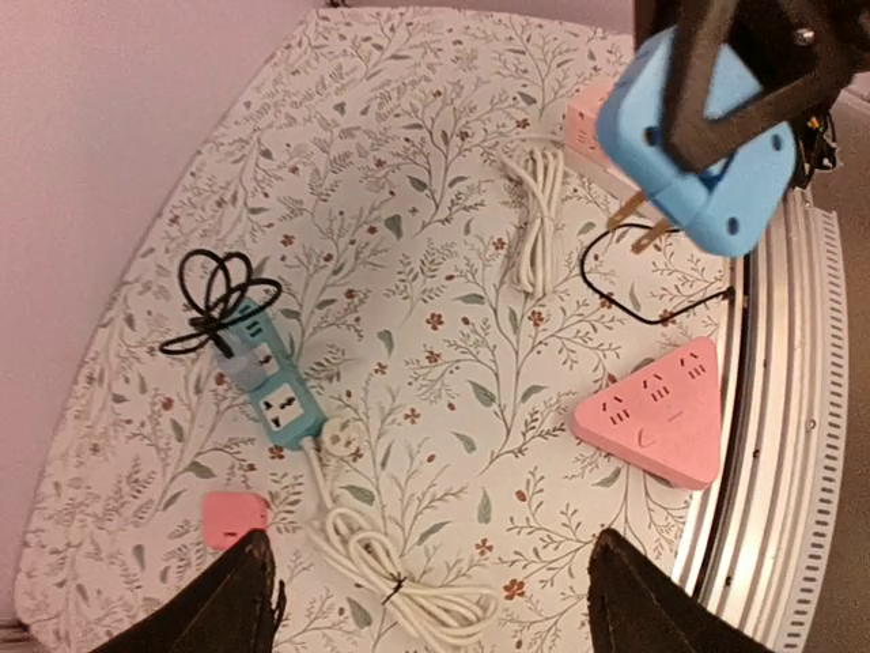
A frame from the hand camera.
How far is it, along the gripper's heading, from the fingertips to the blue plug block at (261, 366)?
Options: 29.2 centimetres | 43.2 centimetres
29.2 centimetres
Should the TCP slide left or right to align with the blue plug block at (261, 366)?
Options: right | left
left
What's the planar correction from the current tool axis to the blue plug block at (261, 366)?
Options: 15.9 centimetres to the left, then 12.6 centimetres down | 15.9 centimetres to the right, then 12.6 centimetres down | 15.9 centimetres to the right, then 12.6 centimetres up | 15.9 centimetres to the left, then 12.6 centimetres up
15.9 centimetres to the left, then 12.6 centimetres down
